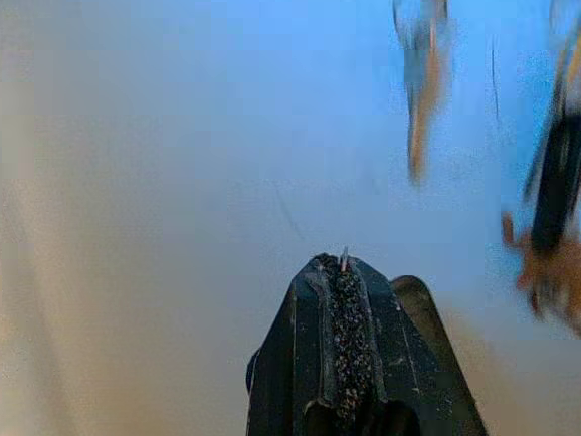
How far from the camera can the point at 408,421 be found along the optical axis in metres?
0.064

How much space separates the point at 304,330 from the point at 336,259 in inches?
1.03

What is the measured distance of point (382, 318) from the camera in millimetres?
78

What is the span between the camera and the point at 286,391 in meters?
0.067

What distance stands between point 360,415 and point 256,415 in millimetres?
18

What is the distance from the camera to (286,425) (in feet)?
0.207

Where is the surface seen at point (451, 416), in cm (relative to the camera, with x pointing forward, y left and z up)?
(6.3, -2.5, -3.1)

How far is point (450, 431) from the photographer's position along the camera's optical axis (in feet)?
0.199

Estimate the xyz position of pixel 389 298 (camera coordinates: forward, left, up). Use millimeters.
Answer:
(85, -21, -17)

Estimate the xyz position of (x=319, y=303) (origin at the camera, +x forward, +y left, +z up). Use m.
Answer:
(0.084, -0.006, -0.018)

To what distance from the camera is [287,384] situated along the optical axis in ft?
0.222

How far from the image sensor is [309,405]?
0.064 m

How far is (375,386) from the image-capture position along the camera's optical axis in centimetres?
6.6

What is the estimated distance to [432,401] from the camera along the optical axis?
2.53 inches
